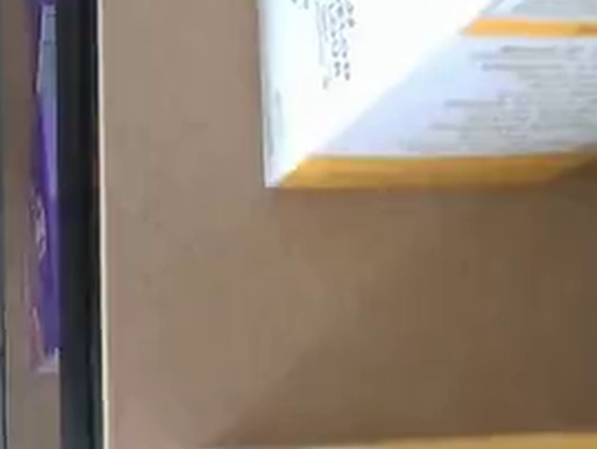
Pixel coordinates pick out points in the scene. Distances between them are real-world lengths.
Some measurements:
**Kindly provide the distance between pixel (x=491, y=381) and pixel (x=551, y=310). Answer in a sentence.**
From pixel (x=491, y=381) to pixel (x=551, y=310) it is 1.7 cm.

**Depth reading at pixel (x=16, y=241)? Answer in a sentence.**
From the lens, pixel (x=16, y=241) is about 86.8 cm away.

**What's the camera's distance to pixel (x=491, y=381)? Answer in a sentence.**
The camera sees pixel (x=491, y=381) at a depth of 24.6 cm.

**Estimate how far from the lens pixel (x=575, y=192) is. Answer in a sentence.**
From the viewpoint of this photo, pixel (x=575, y=192) is 25.5 cm away.

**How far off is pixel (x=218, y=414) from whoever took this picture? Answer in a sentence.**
Relative to the camera, pixel (x=218, y=414) sits at a depth of 23.3 cm.

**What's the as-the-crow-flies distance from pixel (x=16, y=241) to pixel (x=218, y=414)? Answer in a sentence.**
The direct distance between pixel (x=16, y=241) and pixel (x=218, y=414) works out to 65.8 cm.

